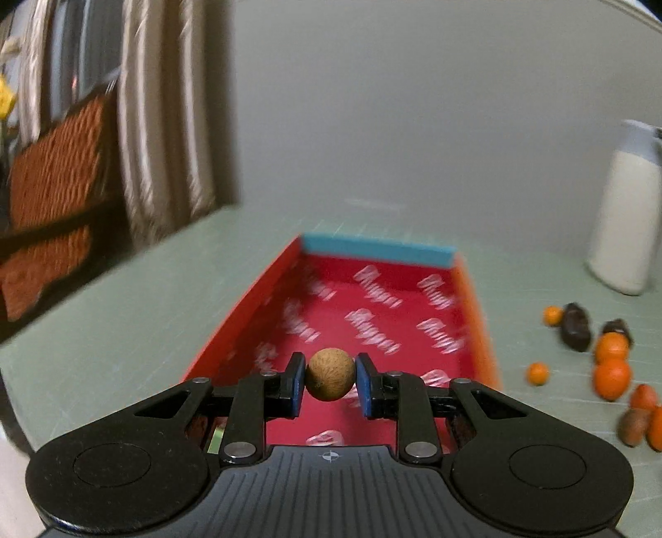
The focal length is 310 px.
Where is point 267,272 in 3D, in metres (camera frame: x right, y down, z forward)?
(-0.052, -0.011, 0.257)

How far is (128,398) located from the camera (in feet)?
0.636

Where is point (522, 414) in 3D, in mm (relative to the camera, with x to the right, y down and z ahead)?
(54, 36, 69)

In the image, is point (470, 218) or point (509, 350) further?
point (470, 218)

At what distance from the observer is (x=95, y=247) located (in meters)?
0.607

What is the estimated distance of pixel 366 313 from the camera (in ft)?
0.974

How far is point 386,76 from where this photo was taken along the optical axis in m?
0.436

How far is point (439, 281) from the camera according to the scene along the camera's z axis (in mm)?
282

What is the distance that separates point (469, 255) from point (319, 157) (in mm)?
328

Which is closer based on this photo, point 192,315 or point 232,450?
point 232,450

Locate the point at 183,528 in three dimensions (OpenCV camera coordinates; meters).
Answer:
(-0.024, 0.040, 0.035)

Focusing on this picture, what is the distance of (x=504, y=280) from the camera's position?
1.172 feet

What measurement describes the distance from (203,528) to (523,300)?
37.9cm

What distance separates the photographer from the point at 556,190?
0.403 meters

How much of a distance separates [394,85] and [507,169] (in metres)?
0.236

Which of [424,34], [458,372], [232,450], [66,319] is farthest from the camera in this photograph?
[424,34]

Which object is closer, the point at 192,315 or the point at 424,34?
the point at 192,315

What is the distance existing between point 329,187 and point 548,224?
1.358 feet

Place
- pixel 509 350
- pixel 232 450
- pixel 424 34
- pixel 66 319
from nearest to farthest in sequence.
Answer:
pixel 232 450, pixel 509 350, pixel 66 319, pixel 424 34

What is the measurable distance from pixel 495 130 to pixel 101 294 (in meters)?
0.632

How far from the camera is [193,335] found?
10.49 inches

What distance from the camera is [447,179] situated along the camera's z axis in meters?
0.481

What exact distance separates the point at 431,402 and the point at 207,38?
78.8 centimetres
